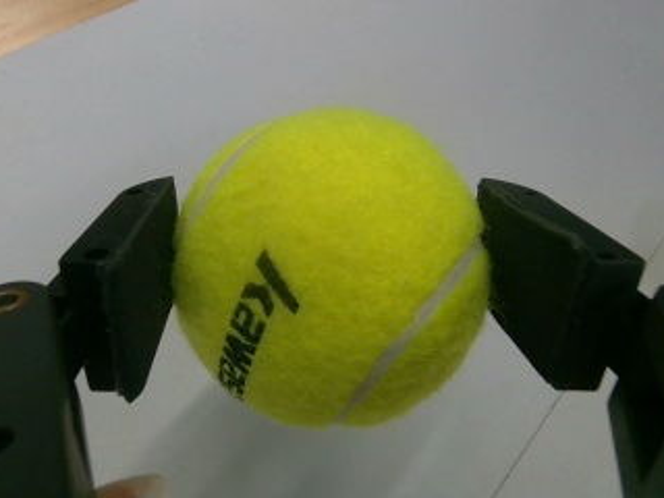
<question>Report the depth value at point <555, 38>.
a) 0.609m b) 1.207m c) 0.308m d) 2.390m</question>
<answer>c</answer>
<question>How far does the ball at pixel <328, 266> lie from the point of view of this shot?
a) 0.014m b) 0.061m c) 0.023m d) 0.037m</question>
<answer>b</answer>
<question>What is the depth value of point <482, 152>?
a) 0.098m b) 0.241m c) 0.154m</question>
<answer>b</answer>
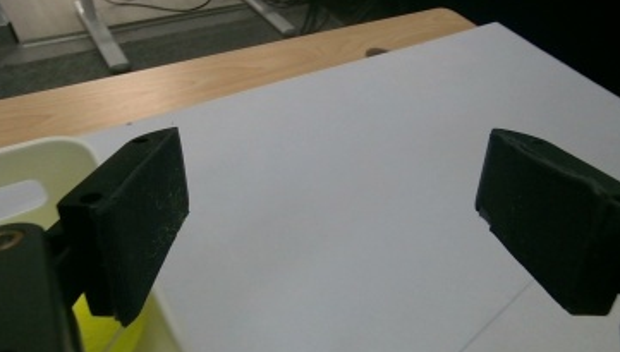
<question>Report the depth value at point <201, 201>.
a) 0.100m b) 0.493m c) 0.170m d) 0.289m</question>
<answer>d</answer>
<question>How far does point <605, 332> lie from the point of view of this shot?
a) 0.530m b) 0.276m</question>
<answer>b</answer>
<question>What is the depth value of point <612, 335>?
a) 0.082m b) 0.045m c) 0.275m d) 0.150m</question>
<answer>c</answer>
